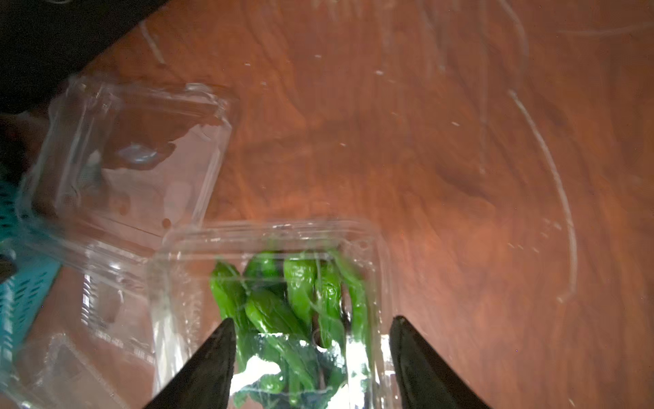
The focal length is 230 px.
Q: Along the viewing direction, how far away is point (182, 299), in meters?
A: 0.203 m
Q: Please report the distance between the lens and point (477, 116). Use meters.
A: 0.132 m
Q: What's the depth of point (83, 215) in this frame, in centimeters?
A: 22.5 cm
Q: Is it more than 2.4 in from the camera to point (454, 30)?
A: Yep
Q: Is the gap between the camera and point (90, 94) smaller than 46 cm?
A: Yep
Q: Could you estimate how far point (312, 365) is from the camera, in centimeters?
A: 13.9 cm
